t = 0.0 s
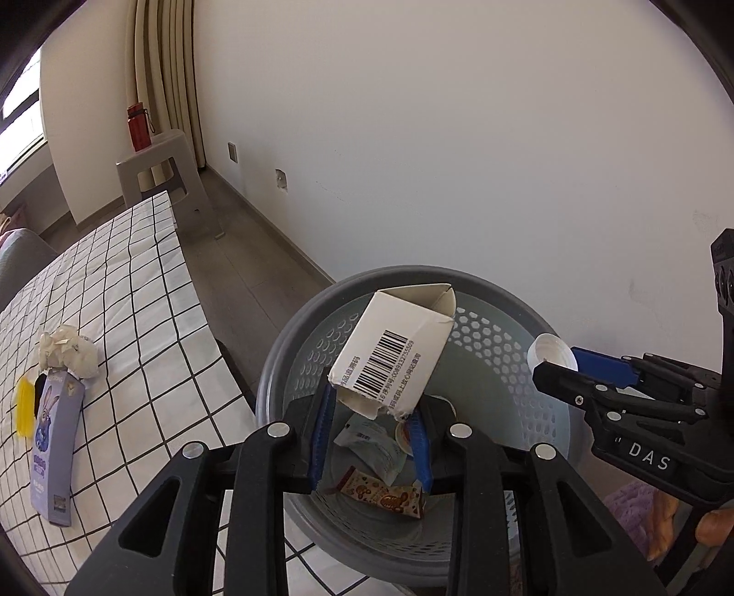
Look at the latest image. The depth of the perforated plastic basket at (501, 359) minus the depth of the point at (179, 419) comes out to 11.2 cm.
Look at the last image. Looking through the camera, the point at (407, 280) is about 26.4 cm away.
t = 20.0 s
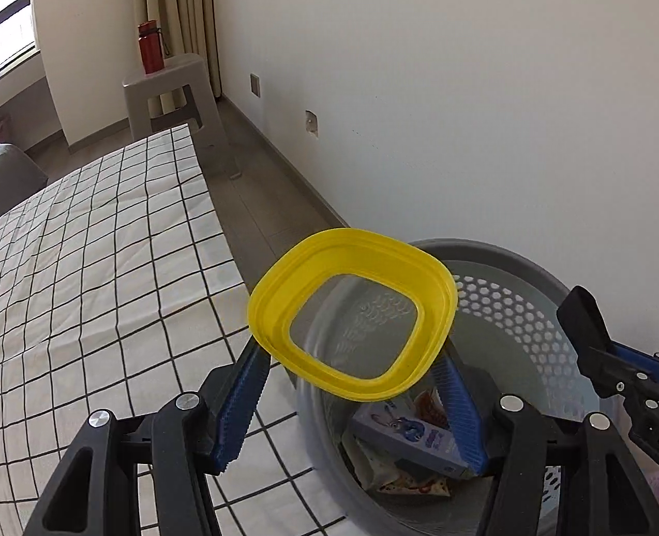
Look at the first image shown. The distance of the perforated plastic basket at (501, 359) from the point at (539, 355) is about 13.2 cm.
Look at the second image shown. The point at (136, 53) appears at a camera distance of 126.2 cm.
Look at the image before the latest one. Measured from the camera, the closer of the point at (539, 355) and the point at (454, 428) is the point at (454, 428).
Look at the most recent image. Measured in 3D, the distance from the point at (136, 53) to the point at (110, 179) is 160.7 cm.
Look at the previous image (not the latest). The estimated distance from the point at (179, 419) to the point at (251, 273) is 79.1 cm.
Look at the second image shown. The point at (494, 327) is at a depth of 31.2 cm.
